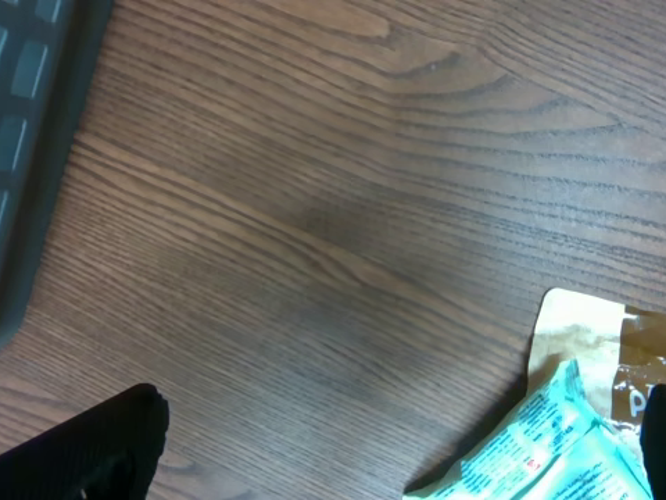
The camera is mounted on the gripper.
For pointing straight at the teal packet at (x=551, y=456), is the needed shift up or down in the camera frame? down
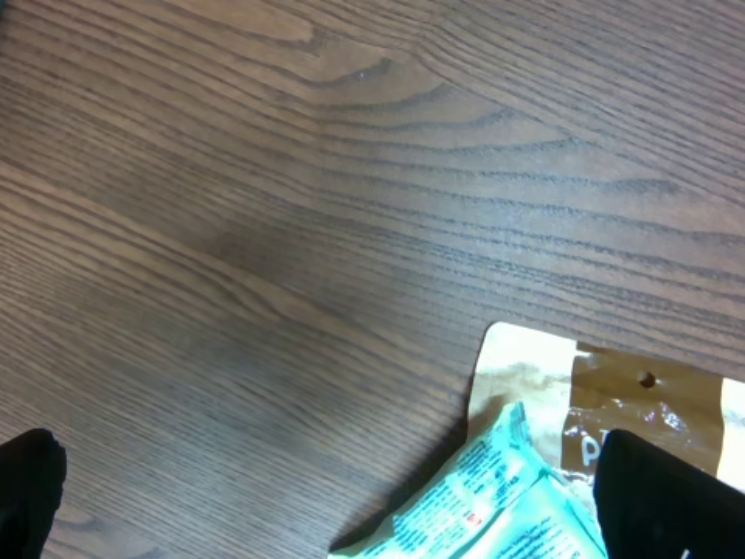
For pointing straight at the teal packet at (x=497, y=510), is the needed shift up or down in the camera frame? down
